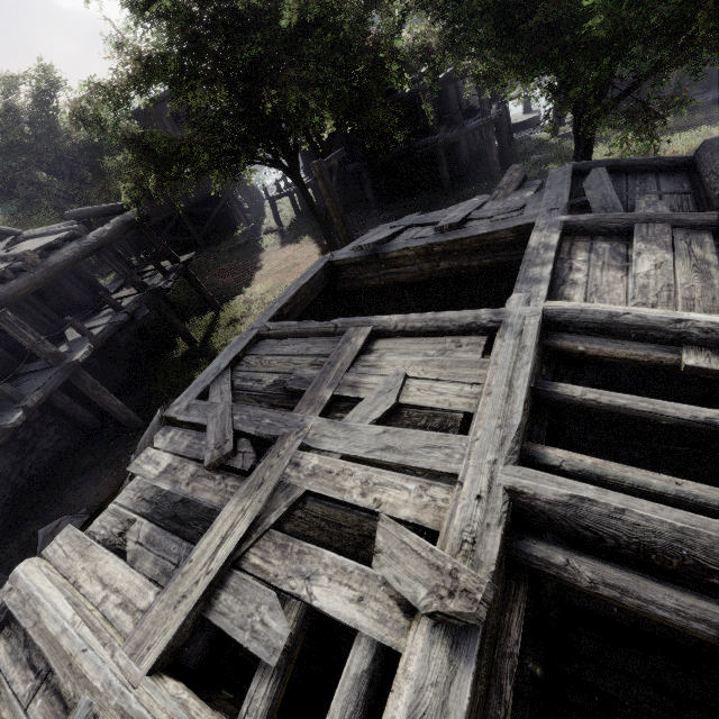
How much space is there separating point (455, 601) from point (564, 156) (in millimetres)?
21452

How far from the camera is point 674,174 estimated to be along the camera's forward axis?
19.5ft

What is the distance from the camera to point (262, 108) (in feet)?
37.3

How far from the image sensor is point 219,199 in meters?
27.8

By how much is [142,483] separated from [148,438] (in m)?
2.26

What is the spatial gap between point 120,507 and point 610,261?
6.93m

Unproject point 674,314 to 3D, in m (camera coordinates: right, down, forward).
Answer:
(3.17, -0.46, 3.62)

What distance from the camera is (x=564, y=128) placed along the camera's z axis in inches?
812

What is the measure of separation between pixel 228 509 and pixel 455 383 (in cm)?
264

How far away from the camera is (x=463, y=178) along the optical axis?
2044 cm

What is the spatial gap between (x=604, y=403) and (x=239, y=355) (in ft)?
17.1

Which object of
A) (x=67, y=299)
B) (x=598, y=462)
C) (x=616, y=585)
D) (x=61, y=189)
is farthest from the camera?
(x=61, y=189)

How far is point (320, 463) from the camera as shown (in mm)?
3578

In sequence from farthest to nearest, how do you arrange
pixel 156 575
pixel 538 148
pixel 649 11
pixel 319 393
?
pixel 538 148
pixel 649 11
pixel 319 393
pixel 156 575

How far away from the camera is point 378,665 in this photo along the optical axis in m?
2.34

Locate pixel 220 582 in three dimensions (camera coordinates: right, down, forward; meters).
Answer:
(-1.19, 1.91, 3.09)

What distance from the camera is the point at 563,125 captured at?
21109 mm

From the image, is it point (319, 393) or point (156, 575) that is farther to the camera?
point (319, 393)

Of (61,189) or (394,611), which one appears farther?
(61,189)

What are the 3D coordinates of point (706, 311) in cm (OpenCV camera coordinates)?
(361, -50, 374)

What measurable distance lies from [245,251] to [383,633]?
23.6m

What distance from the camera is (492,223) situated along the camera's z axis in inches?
244

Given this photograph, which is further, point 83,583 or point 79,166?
point 79,166
